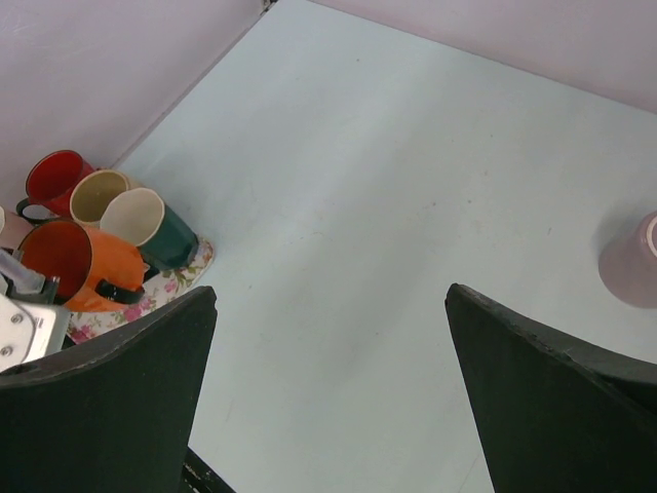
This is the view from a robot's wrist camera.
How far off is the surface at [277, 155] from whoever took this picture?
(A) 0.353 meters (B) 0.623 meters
B

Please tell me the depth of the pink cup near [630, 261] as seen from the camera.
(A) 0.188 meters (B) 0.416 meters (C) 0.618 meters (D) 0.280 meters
B

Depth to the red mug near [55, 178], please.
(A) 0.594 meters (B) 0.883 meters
A

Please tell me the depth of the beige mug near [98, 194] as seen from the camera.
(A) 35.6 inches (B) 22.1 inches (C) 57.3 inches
B

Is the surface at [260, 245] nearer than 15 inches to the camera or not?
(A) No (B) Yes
A

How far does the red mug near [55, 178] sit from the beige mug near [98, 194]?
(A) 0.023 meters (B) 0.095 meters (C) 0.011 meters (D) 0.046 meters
B

